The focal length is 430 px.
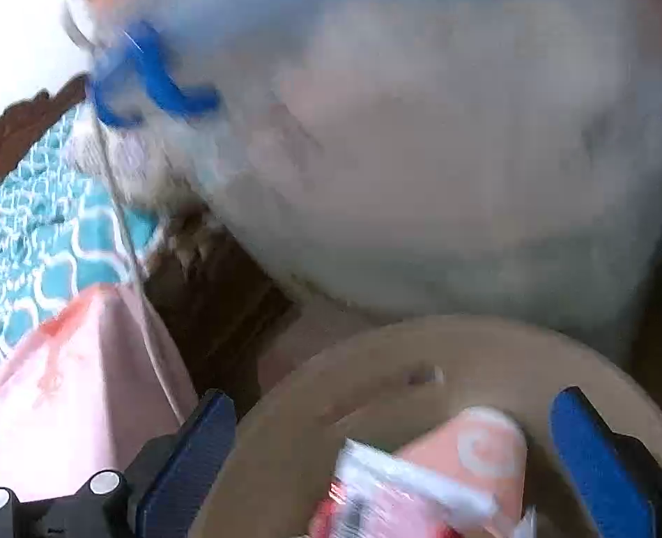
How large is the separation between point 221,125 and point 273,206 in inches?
2.67

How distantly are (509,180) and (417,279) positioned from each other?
0.325 ft

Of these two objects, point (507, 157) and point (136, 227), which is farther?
point (136, 227)

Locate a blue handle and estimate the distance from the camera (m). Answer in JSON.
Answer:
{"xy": [151, 72], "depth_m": 0.148}

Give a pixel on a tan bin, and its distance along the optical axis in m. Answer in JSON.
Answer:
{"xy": [267, 505], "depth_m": 0.199}

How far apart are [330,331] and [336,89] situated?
40.1 centimetres

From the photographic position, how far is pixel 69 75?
6.117 ft

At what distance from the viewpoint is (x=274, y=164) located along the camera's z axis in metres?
0.235

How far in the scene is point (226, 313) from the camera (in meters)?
0.537

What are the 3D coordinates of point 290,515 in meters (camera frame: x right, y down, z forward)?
(-0.026, 0.133, 0.207)

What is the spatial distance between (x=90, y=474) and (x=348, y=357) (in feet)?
0.619

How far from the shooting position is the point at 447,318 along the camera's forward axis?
20.3 cm

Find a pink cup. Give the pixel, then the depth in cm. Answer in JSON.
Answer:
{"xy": [479, 453], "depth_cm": 18.3}

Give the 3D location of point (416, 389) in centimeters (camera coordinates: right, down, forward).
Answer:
(4.7, 6.8, 23.1)

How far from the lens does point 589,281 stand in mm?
173

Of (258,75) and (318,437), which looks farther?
(318,437)

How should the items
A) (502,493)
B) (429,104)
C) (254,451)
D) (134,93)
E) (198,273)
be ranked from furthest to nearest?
(198,273) → (134,93) → (254,451) → (502,493) → (429,104)

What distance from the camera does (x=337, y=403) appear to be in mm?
228

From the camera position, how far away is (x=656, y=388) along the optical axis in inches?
11.31

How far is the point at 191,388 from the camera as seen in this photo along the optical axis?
391 mm
